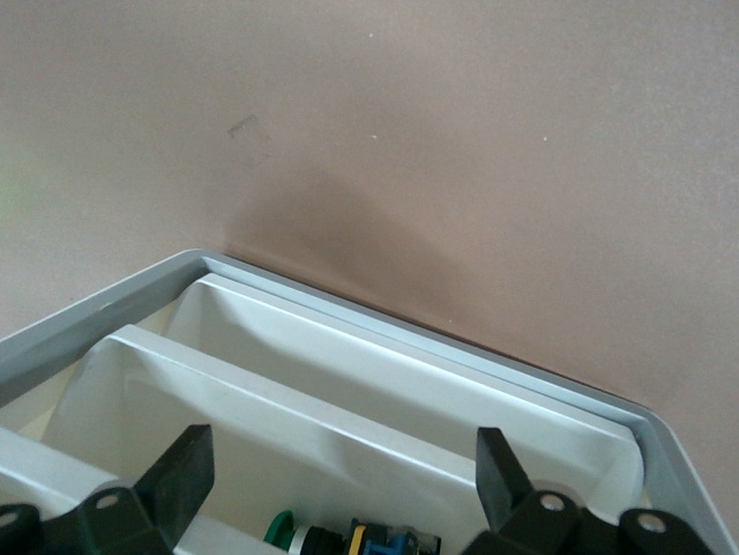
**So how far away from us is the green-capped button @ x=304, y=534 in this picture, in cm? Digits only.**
20.0

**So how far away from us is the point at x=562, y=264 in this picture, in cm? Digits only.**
22.1

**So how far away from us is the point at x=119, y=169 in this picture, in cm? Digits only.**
27.7

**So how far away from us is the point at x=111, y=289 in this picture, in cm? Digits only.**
21.0

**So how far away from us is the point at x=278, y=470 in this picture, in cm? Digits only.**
20.5

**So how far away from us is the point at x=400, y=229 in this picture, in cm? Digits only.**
23.9

